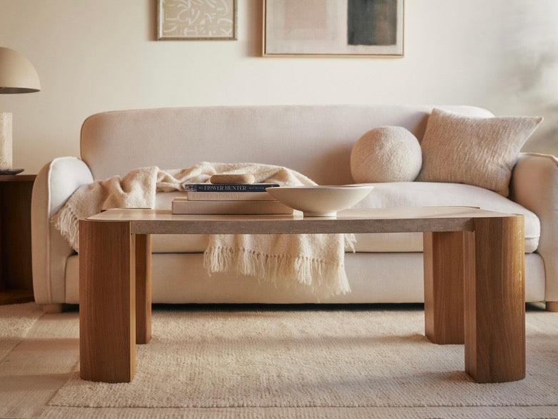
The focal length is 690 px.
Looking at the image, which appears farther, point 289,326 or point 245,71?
point 245,71

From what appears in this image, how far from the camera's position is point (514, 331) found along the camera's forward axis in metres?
1.52

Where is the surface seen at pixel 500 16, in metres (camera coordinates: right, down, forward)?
(1.19, -1.03, 3.66)

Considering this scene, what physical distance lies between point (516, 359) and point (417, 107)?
71.5 inches

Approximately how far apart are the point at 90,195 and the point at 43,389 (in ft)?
3.64

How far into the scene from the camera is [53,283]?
2412 millimetres

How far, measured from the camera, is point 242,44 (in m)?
3.64

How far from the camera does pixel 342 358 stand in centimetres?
175

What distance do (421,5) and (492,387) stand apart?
2.64 meters

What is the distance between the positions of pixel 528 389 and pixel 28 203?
219 centimetres

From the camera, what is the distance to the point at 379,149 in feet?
9.18

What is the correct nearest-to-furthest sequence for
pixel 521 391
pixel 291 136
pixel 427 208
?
pixel 521 391, pixel 427 208, pixel 291 136

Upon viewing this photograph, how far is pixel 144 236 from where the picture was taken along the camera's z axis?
76.3 inches

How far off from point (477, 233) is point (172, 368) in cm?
78

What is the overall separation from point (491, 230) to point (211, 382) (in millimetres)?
711

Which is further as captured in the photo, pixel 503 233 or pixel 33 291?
pixel 33 291

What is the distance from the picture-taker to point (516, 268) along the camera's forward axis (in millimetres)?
1533

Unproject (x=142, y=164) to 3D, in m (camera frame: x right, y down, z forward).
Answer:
(-0.61, -0.20, 3.05)

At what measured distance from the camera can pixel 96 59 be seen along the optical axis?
11.9 ft

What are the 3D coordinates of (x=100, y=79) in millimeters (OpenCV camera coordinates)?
(-940, -686, 3642)

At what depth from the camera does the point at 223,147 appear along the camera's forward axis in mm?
3068

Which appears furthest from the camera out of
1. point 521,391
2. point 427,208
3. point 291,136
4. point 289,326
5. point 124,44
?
point 124,44

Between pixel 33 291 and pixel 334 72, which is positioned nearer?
pixel 33 291
